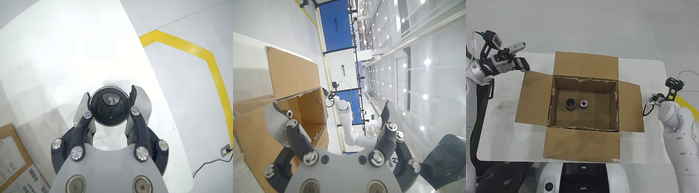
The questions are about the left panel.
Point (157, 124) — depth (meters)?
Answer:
Approximately 0.181 m.
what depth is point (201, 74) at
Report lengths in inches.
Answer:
It's 28.5 in away.
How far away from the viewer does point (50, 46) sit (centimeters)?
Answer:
Estimated at 17.8 cm.
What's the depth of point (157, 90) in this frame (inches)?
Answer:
I'd estimate 6.8 in.
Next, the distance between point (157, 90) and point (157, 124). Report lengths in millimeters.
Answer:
I get 73 mm.
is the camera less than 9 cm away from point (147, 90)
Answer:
No.
